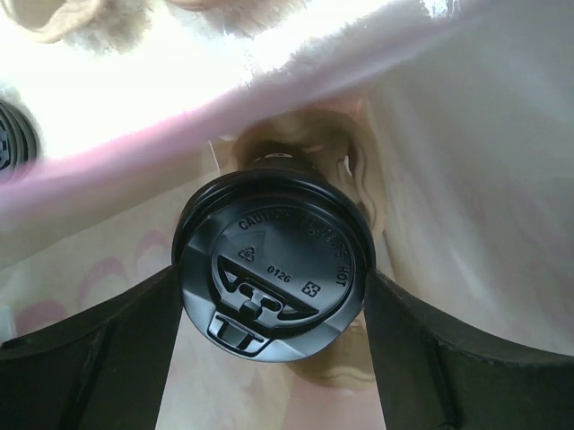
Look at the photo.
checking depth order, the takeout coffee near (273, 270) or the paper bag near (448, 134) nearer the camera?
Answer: the takeout coffee
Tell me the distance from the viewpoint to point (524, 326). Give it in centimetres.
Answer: 28.7 cm
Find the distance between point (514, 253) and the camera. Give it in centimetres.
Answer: 27.2 cm
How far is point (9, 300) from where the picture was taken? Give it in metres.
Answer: 0.388 m
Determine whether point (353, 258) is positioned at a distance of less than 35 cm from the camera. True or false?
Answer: true
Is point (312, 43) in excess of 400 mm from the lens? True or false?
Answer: false
